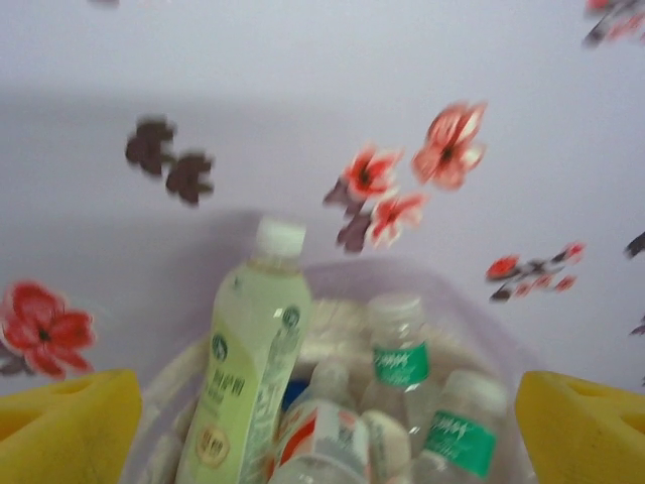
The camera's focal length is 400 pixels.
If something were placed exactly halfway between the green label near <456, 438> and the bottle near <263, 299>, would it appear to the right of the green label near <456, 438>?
no
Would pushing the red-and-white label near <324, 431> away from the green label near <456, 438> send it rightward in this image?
no
